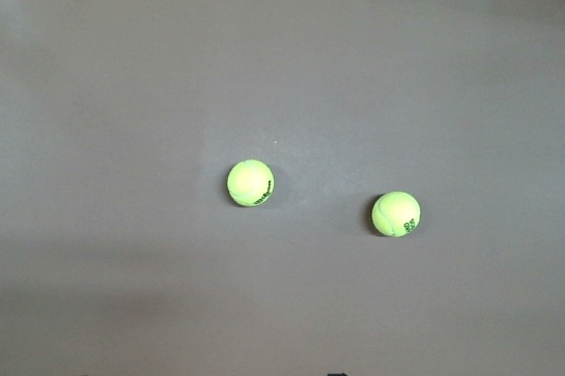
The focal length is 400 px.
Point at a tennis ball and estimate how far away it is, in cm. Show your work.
Position in the image: (250, 182)
Edges: (227, 182), (273, 182)
Span in the image = 273 - 227 = 46 px
Physical span ≈ 6.6 cm
Distance = focal length * physical span / span in the image = 400 * 6.6 / 46 = 57.4 cm
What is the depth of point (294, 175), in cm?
62.5
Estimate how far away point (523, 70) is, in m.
0.627
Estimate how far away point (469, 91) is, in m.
0.626
